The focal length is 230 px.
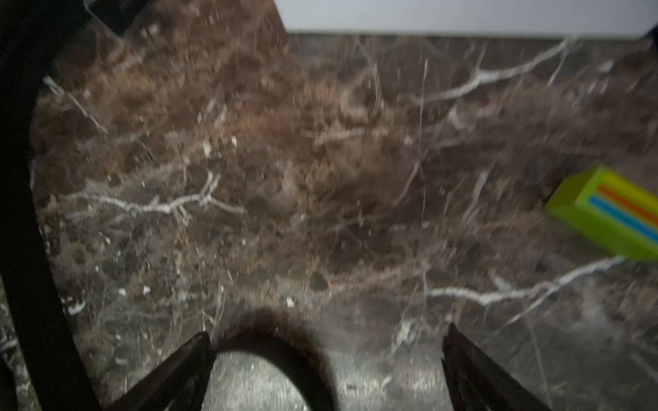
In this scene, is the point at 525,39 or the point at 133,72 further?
the point at 133,72

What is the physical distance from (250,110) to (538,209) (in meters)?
0.270

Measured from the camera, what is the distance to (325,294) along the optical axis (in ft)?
0.653

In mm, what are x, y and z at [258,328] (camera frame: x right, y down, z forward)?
(-59, 98, 204)

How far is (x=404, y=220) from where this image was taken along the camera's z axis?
197 mm

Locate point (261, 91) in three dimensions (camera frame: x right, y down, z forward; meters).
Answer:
(-0.067, -0.115, 0.241)

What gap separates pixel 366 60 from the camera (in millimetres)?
225

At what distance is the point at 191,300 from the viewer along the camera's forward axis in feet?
0.718

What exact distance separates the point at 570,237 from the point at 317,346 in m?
0.213

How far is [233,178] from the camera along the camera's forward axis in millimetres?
231

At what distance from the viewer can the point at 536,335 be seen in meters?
0.169

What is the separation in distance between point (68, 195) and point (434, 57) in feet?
1.363

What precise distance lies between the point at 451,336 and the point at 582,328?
160mm

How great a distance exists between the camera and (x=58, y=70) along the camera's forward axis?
29.7cm

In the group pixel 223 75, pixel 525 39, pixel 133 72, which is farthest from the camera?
pixel 133 72

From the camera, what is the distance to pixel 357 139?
0.215m

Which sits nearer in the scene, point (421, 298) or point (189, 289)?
point (421, 298)

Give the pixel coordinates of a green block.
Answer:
(605, 221)
